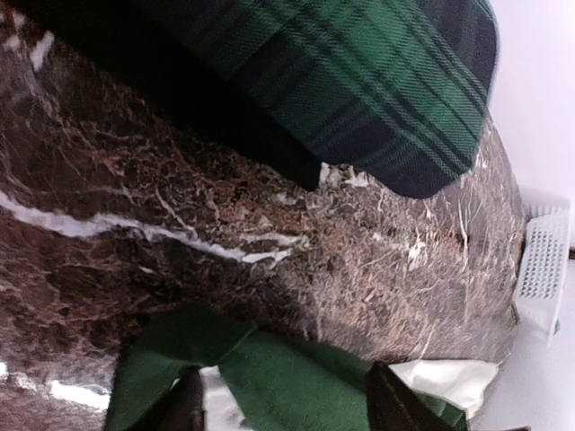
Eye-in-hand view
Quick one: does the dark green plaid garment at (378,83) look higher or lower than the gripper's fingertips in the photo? higher
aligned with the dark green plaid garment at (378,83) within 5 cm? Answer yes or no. no
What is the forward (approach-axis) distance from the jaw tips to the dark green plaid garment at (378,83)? 1.3 in
